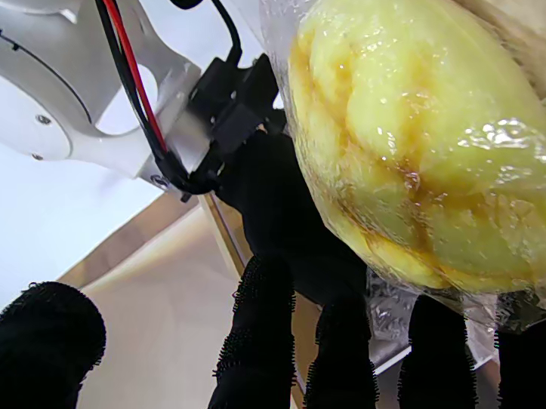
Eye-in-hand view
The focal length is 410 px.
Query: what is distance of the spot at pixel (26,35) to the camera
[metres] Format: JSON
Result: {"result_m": 0.220}
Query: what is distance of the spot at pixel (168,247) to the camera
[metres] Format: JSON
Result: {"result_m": 1.117}
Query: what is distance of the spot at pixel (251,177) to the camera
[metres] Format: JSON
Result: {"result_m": 0.265}
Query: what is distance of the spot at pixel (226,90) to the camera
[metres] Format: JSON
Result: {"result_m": 0.229}
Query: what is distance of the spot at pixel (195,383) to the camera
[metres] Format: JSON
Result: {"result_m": 0.788}
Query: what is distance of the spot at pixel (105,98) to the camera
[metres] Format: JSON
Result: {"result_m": 0.243}
